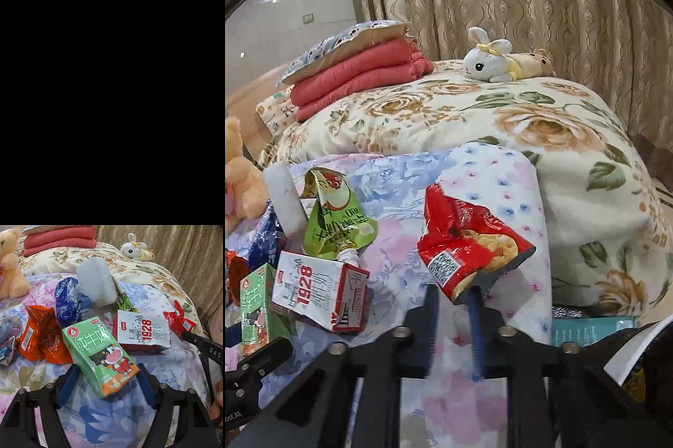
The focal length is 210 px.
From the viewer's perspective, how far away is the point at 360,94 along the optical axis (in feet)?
1.857

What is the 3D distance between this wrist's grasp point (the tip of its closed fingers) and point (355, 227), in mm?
115

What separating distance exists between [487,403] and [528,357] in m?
0.060

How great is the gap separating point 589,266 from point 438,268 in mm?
274

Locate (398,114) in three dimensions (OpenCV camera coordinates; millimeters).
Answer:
(-106, -231, 396)

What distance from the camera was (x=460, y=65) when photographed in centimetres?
82.0

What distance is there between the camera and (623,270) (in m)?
0.244

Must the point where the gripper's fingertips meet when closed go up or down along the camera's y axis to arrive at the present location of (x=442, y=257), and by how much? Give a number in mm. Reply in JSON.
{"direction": "up", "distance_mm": 26}

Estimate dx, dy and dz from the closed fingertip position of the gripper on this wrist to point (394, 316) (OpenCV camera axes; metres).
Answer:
(-0.040, 0.019, 0.007)

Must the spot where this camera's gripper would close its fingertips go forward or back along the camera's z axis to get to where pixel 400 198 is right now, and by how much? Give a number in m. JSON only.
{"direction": "forward", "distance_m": 0.097}

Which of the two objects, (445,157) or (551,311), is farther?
(445,157)

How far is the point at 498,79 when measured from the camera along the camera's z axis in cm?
50.1

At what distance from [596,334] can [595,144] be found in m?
0.302

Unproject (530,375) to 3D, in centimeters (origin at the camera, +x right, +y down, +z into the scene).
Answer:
(2.6, 4.8, 5.1)

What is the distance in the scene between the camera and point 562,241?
26.7 centimetres

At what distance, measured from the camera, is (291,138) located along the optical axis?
59.9cm

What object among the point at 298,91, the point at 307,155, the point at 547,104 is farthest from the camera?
the point at 298,91

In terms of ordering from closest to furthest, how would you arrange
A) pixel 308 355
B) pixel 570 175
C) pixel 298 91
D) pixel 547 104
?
pixel 308 355 < pixel 570 175 < pixel 547 104 < pixel 298 91

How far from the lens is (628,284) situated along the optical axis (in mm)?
241

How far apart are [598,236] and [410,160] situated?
0.281 m

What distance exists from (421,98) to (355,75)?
416 mm

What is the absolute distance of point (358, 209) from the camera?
208 millimetres

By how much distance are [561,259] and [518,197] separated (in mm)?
154

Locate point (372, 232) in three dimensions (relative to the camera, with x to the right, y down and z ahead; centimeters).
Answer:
(-7.2, 0.7, 19.0)

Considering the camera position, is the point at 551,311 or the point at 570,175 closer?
the point at 551,311

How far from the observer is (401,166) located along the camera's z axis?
26.8cm
